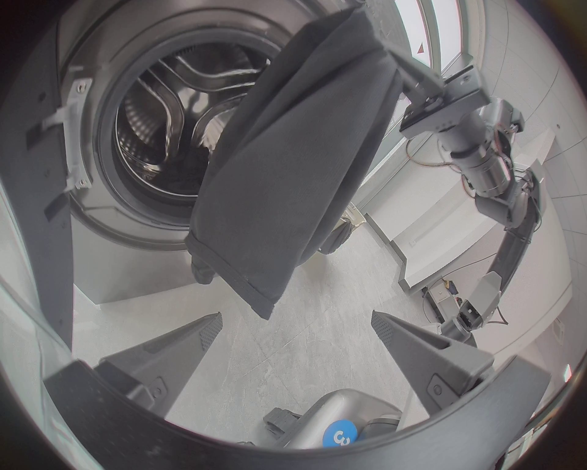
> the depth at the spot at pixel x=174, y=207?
Its depth is about 25.8 cm.
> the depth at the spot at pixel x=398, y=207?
Its depth is about 202.2 cm.
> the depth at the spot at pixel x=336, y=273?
Its depth is about 101.0 cm.
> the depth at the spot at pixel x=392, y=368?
Its depth is about 71.2 cm.
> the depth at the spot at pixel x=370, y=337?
Its depth is about 79.5 cm.
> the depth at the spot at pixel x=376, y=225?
Its depth is about 228.4 cm.
